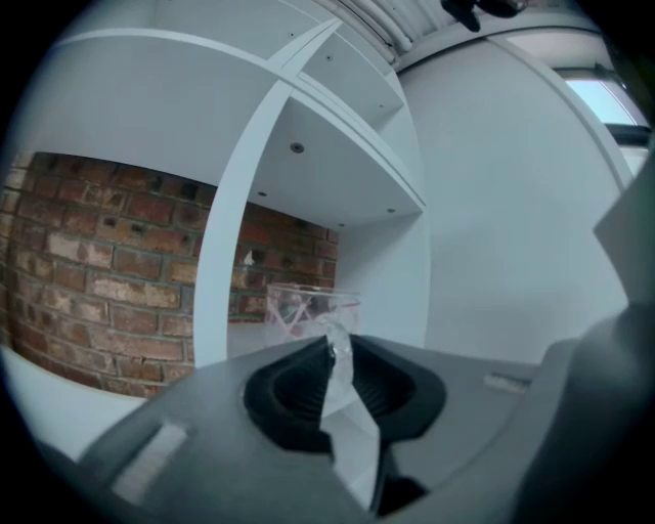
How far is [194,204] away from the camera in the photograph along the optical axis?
26.4 centimetres

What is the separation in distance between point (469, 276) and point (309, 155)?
0.51m

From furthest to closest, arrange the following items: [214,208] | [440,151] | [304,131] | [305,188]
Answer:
[440,151], [305,188], [304,131], [214,208]

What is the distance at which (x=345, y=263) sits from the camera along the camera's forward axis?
0.38m

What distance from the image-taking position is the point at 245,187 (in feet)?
0.23

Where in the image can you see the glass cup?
(312, 305)

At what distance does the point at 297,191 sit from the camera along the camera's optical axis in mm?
231

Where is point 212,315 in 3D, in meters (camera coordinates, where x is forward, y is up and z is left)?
(0.058, -0.026, 0.056)

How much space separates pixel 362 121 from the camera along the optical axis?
0.14 m

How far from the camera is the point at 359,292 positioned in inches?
12.98

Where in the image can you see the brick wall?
[93,265]

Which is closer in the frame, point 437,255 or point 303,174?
point 303,174

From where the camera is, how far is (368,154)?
0.14 m

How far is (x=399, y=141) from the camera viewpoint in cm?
30.5

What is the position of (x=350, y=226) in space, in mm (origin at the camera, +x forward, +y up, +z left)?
(366, 79, -39)

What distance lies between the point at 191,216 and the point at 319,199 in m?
0.29

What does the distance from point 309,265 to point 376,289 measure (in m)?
0.23

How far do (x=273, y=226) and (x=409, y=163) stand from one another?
0.36 m

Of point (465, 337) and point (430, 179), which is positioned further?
point (430, 179)
